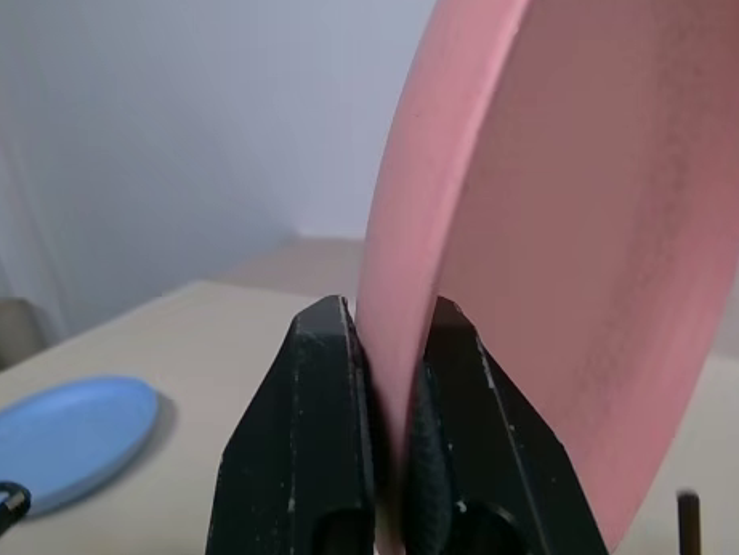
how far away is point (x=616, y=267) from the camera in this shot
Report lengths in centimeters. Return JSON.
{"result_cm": 17.9}
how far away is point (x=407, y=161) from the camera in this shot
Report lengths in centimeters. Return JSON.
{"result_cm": 7.0}
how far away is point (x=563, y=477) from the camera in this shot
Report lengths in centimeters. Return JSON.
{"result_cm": 6.6}
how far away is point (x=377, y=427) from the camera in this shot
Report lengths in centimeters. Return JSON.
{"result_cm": 7.3}
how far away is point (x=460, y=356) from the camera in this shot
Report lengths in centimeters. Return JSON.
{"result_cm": 7.1}
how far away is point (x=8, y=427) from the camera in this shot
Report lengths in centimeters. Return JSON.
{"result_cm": 56.8}
